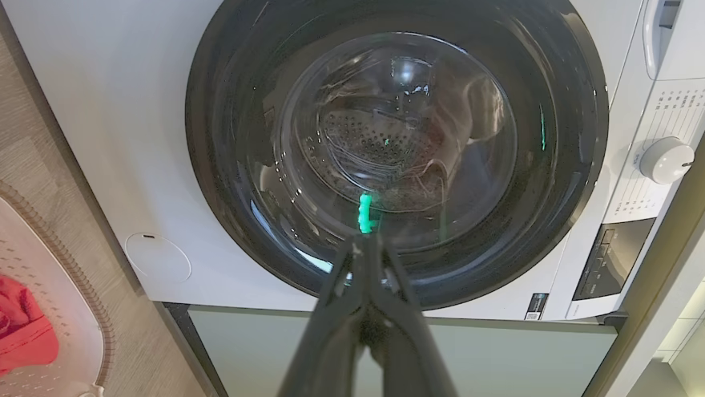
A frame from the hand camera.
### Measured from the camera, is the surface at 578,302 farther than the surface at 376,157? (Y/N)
Y

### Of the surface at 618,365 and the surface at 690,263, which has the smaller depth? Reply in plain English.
Of the surface at 618,365 and the surface at 690,263, the shallower in depth is the surface at 690,263.

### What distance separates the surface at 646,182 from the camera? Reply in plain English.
As far as I can tell, the surface at 646,182 is 44.3 centimeters from the camera.

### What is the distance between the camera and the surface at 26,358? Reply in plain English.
From the viewpoint of this photo, the surface at 26,358 is 42.4 centimeters away.

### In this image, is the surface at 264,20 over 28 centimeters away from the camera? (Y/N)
Y

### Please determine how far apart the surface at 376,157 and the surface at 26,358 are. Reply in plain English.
The distance of the surface at 376,157 from the surface at 26,358 is about 44.7 centimeters.

